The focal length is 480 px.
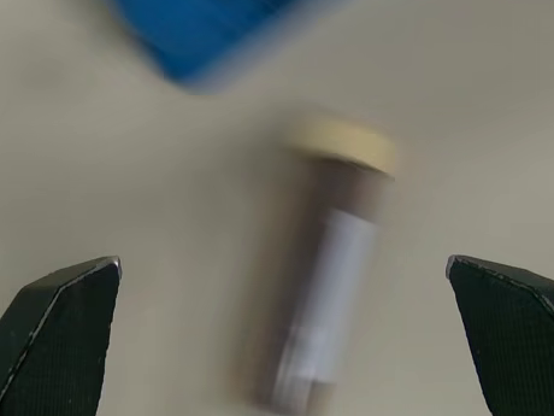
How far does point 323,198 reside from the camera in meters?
0.16

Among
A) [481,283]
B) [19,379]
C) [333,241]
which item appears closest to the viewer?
[19,379]

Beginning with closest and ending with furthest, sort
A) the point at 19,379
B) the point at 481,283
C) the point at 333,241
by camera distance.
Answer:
the point at 19,379 < the point at 481,283 < the point at 333,241

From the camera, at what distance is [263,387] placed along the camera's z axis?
15.3 cm

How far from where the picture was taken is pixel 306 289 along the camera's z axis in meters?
0.15

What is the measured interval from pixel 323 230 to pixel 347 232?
0.01m

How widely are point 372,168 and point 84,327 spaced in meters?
0.12

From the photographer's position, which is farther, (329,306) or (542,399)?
(329,306)

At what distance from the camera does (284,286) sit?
159mm

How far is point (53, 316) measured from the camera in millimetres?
67

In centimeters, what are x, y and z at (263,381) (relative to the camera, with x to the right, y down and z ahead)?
(-0.4, 5.6, 15.3)

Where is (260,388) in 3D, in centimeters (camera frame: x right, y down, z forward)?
(-0.5, 5.9, 15.3)

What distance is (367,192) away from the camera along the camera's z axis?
6.89 inches

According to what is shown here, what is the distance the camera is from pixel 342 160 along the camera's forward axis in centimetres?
16.8

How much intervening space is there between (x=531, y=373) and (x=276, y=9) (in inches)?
6.30

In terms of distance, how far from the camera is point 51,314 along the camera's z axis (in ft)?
0.22

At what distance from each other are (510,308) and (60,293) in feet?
0.24

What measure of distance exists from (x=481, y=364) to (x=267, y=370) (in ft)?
0.26

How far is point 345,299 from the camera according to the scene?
6.66 inches

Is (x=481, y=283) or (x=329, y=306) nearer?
(x=481, y=283)

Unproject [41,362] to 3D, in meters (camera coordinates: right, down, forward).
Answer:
(-0.032, 0.021, 0.062)
